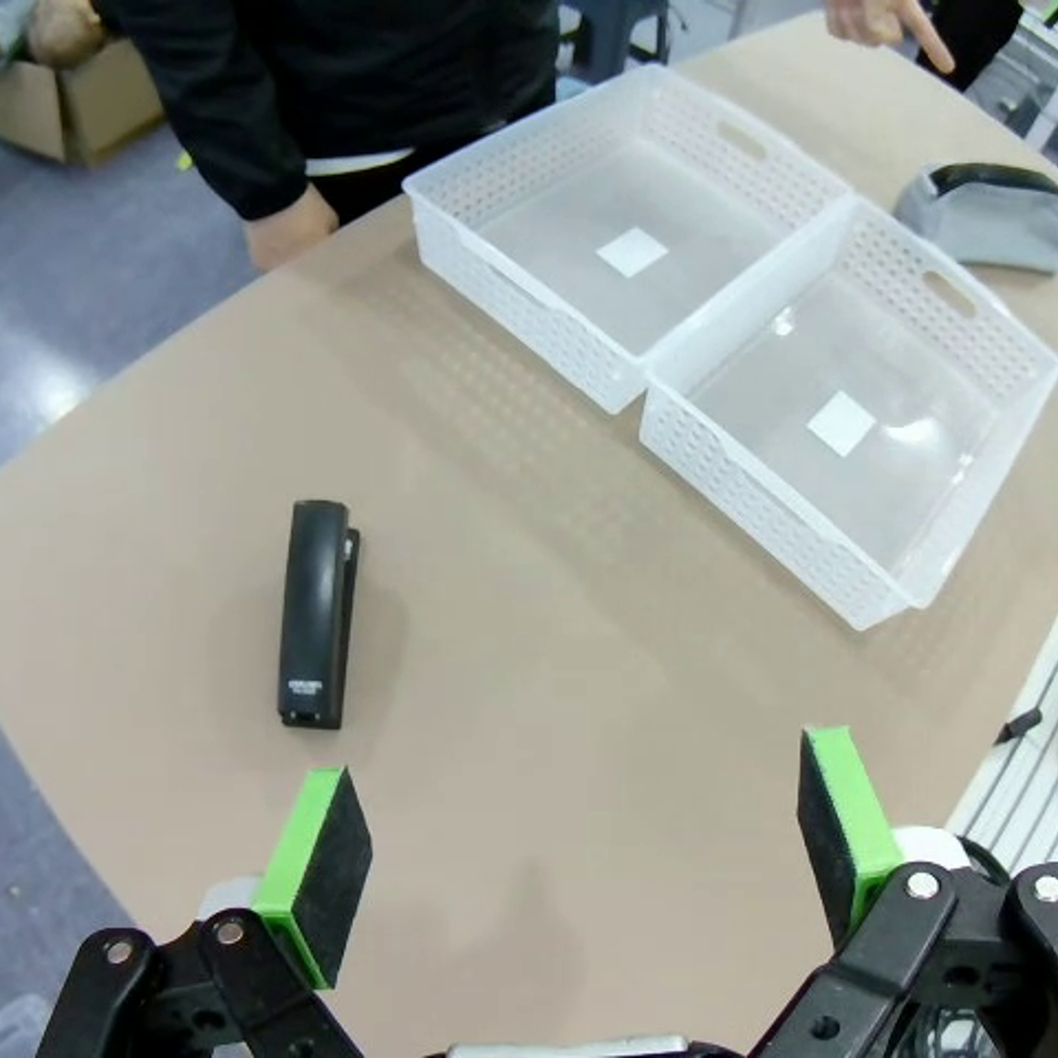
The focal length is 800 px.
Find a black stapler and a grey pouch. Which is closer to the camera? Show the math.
Black stapler: at (322, 563), depth ~ 40.3 cm
Grey pouch: at (992, 214), depth ~ 61.6 cm
Comparison: 40.3 < 61.6
Answer: black stapler
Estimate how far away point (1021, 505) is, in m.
0.537
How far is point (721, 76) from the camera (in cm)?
74.3
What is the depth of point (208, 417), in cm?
49.6
